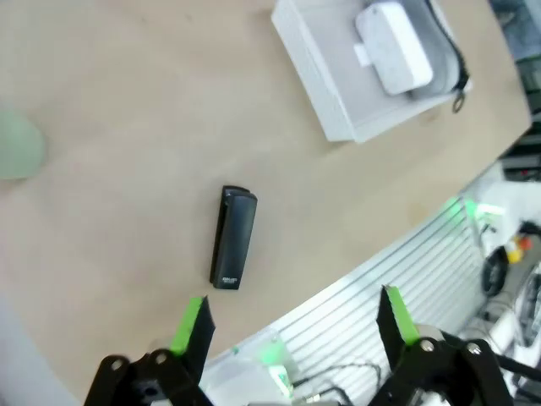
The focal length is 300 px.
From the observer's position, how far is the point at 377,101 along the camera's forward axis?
1.409 feet

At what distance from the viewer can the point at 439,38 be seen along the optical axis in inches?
13.95

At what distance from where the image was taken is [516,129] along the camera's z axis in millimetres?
619

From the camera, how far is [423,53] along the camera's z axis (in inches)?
14.44

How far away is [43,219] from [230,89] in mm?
277

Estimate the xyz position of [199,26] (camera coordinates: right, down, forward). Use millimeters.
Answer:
(-98, -244, 330)

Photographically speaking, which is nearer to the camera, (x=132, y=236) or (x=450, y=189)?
(x=132, y=236)

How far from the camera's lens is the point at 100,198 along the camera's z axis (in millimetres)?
309

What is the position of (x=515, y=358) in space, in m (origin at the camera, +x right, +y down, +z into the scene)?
(0.887, 0.522, 0.800)

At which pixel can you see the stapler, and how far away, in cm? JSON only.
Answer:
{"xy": [232, 238], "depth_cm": 32.0}

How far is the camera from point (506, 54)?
60.4 cm

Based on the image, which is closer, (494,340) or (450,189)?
(450,189)

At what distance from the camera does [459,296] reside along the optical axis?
2.512 ft

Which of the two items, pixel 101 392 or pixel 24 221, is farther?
pixel 24 221

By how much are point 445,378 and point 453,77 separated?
441 mm

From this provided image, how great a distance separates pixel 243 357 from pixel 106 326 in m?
0.279

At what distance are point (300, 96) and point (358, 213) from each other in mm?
185

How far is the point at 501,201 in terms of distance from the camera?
0.682 m
